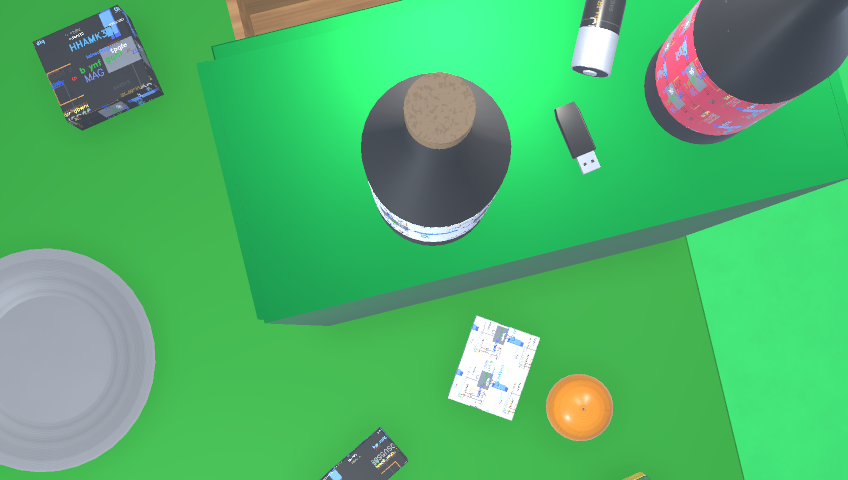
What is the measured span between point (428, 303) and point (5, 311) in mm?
469

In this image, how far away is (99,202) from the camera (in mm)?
1435

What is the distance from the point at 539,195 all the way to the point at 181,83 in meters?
0.719

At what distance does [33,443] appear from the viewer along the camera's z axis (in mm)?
1405

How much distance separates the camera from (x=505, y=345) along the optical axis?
4.605 feet

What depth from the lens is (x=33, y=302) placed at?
142.3 cm

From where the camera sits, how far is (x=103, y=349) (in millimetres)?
1420

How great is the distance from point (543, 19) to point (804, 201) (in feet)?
4.901

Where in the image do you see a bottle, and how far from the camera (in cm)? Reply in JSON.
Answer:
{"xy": [435, 156], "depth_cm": 57.2}

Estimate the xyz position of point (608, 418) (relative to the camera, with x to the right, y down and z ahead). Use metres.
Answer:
(0.197, 0.190, 1.369)

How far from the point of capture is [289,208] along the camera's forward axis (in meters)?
0.832

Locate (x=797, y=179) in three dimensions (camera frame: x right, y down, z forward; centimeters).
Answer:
(24.3, -3.9, 83.4)

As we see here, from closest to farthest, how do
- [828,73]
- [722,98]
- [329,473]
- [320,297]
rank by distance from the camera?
[828,73]
[722,98]
[320,297]
[329,473]

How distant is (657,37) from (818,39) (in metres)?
0.234

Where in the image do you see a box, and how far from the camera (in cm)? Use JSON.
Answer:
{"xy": [493, 367], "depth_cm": 140.2}

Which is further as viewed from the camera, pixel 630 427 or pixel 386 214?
pixel 630 427

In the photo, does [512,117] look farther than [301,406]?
No

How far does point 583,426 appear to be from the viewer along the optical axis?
1.358 m

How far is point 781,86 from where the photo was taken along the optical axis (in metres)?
0.646
